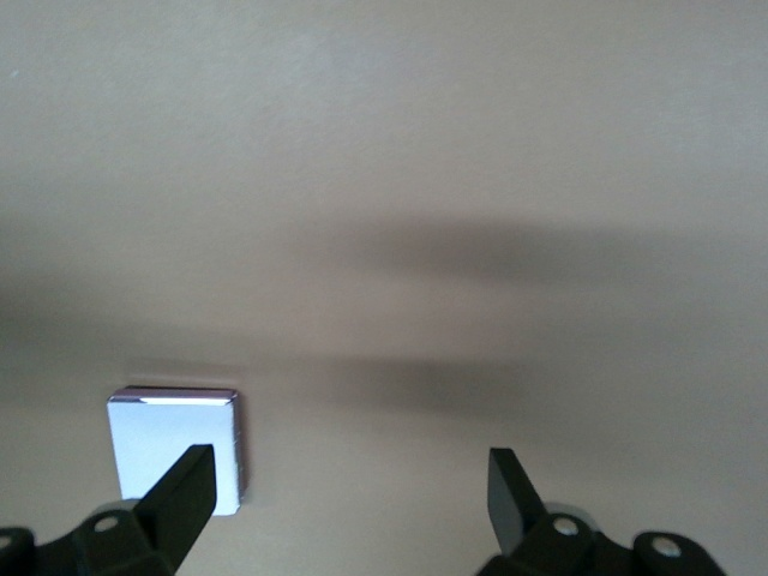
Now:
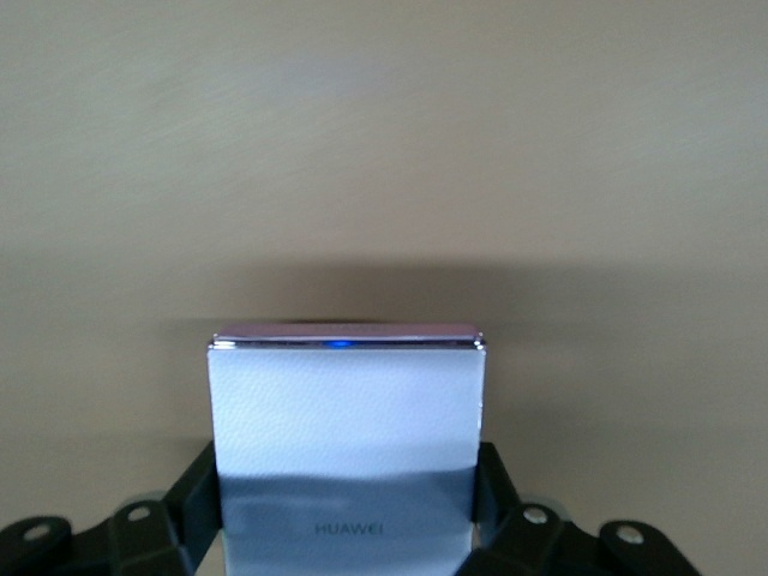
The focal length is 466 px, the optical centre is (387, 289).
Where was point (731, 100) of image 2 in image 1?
[631, 129]
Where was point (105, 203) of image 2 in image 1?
[221, 179]
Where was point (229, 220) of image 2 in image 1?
[294, 193]
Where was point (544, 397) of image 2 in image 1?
[487, 319]
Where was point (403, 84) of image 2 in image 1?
[407, 112]
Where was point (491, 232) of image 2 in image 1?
[458, 210]
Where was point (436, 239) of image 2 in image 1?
[422, 212]
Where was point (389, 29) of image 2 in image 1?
[399, 76]
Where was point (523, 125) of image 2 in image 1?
[484, 141]
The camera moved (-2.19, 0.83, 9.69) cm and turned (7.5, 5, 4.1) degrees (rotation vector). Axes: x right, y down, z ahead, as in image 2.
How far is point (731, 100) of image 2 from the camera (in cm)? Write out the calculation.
Match in image 1: (631, 129)
Lens distortion: small
Corrected for the turn = (631, 129) rotated by (-7.5, -5, -4.1) degrees = (565, 185)
Disparity in x = 565 − 731 = -166 px
Pixels from centre = 565 − 387 = 178 px
Depth = (focal length × move right − pixels from centre × move ahead) / disparity = (466 × (-2.19) − 178 × 9.69) / (-166) = (-1020.54 − 1724.82) / (-166) = -2745.36 / (-166) = 16.5 cm
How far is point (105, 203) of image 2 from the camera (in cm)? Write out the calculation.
Match in image 1: (221, 179)
Lens distortion: small
Corrected for the turn = (221, 179) rotated by (-7.5, -5, -4.1) degrees = (172, 253)
Disparity in x = 172 − 105 = 67 px
Pixels from centre = 172 − 387 = -215 px
Depth = (focal length × move right − pixels from centre × move ahead) / disparity = (466 × (-2.19) − (-215) × 9.69) / 67 = (-1020.54 − (-2083.35)) / 67 = 1062.81 / 67 = 15.9 cm
